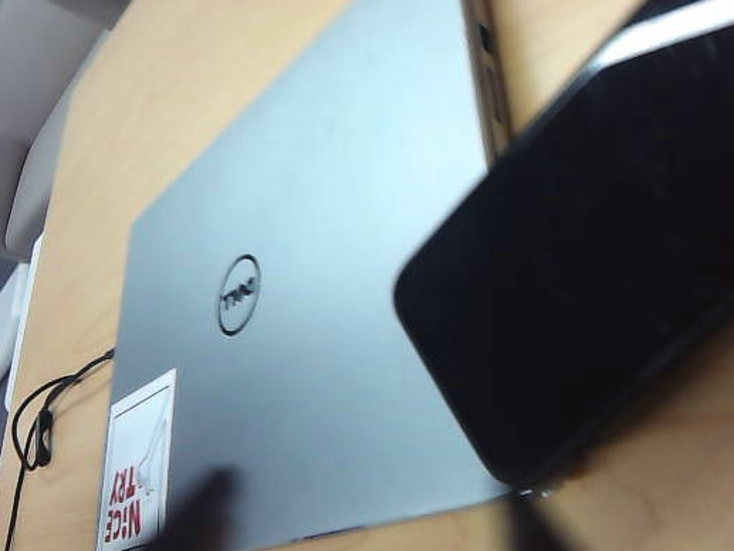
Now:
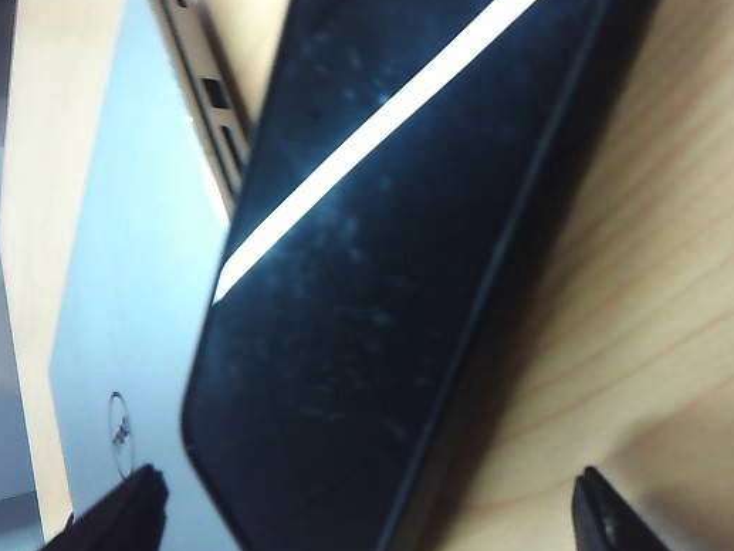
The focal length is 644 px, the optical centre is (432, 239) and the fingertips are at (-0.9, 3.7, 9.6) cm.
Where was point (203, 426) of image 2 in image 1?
[419, 288]
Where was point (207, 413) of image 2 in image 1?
[430, 278]
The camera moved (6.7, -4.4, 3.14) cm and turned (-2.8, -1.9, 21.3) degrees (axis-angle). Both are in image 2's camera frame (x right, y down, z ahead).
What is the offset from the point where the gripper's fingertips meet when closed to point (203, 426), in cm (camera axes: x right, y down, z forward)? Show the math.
Same point in image 1: (419, 288)
Lens distortion: small
Corrected for the turn = (419, 288) rotated by (2.8, 1.9, -21.3) degrees = (453, 255)
Disparity in x = 453 − 203 = 250 px
Pixels from centre = 453 − 432 = 21 px
Depth = (focal length × move right − pixels from centre × move ahead) / disparity = (644 × 6.7 − 21 × 3.14) / 250 = (4314.8 − 65.94) / 250 = 4248.86 / 250 = 17.0 cm
Right of the camera = (x − centre x) × depth / focal length = (203 − 432) × 17.0 / 644 = -6.0 cm
Down from the camera = (y − centre y) × depth / focal length = (426 − 239) × 17.0 / 644 = 4.9 cm
From the fingertips = (right, down, depth) − fingertips = (-6.0, 4.9, 17.0) − (-0.9, 3.7, 9.6) = (-5.1, 1.2, 7.4) cm
Would the fingertips close on that exact spot? no
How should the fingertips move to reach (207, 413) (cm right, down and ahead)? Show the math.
Same point in image 1: (430, 278)
Lens distortion: small
Corrected for the turn = (430, 278) rotated by (2.8, 1.9, -21.3) degrees = (459, 241)
Disparity in x = 459 − 207 = 252 px
Pixels from centre = 459 − 432 = 27 px
Depth = (focal length × move right − pixels from centre × move ahead) / disparity = (644 × 6.7 − 27 × 3.14) / 252 = (4314.8 − 84.78) / 252 = 4230.02 / 252 = 16.8 cm
Right of the camera = (x − centre x) × depth / focal length = (207 − 432) × 16.8 / 644 = -5.9 cm
Down from the camera = (y − centre y) × depth / focal length = (413 − 239) × 16.8 / 644 = 4.5 cm
From the fingertips = (right, down, depth) − fingertips = (-5.9, 4.5, 16.8) − (-0.9, 3.7, 9.6) = (-5.0, 0.8, 7.2) cm
Would the fingertips close on that exact spot? no
